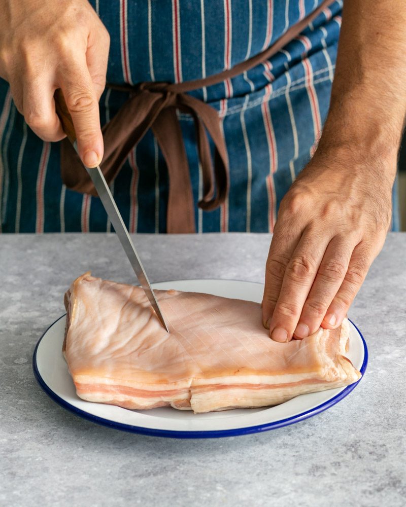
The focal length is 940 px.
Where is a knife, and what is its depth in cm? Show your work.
Location: (110, 208)
Opposite edges: (56, 92), (167, 331)
Size in the image = √((167 − 56)² + (331 − 92)²) = 264 px
Real size ≈ 22.4 cm
Depth = focal length × real size ÷ size in the image = 940 × 22.4 ÷ 264 = 79.8 cm
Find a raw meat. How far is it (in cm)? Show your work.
Location: (191, 352)
Opposite edges: (65, 335), (360, 374)
Size in the image = √((360 − 65)² + (374 − 335)²) = 298 px
Real size ≈ 23.3 cm
Depth = focal length × real size ÷ size in the image = 940 × 23.3 ÷ 298 = 73.5 cm
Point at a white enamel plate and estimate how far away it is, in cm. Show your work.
Location: (185, 419)
Opposite edges: (38, 381), (355, 384)
Size in the image = √((355 − 38)² + (384 − 381)²) = 317 px
Real size ≈ 23.8 cm
Depth = focal length × real size ÷ size in the image = 940 × 23.8 ÷ 317 = 70.6 cm
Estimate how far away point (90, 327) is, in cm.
77.3
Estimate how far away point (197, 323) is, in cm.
77.4
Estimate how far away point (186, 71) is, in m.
1.04
